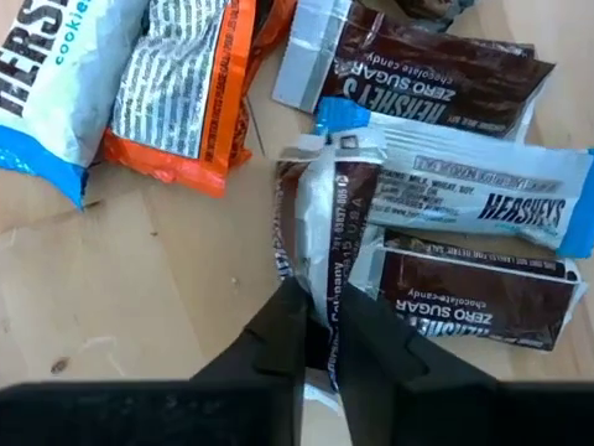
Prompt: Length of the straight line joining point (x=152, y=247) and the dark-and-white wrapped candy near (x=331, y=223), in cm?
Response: 4.9 cm

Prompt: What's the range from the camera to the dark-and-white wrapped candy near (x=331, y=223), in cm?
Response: 8.7 cm

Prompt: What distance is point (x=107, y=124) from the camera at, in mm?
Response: 88 mm

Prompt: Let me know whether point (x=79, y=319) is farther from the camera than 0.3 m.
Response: Nope

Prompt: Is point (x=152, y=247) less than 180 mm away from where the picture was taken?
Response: Yep

